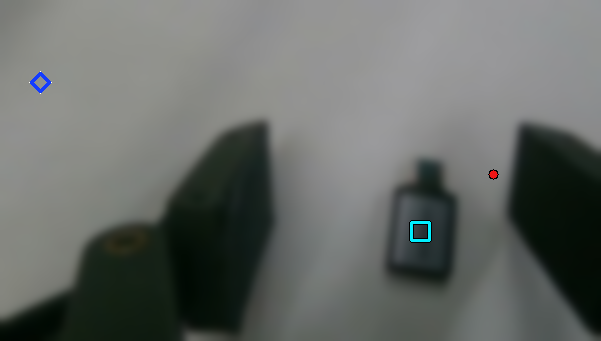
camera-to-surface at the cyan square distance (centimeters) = 10.1
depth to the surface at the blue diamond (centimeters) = 12.2
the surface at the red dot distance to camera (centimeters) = 11.1
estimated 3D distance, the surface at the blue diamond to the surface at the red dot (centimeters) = 11.8
